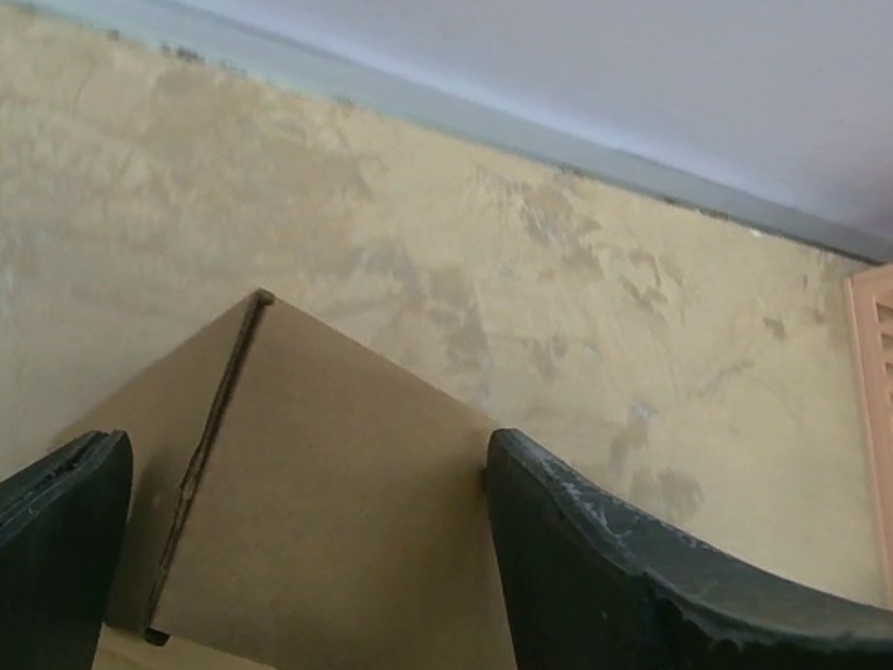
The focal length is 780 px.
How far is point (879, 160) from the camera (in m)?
0.53
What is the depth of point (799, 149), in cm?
51.5
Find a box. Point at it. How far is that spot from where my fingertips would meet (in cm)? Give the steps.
Where the fingertips would meet: pixel (306, 448), depth ≈ 14.8 cm
Box: pixel (305, 552), depth ≈ 12.7 cm
Ahead = object depth − fingertip depth = 12.7 − 14.8 = -2.1 cm
Right of the fingertips ≈ 0.1 cm
Down from the fingertips ≈ 1.4 cm
Total distance = √(ahead² + right² + down²) = √((-2.1)² + 0.1² + 1.4²) = 2.5 cm
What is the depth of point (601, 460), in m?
0.42
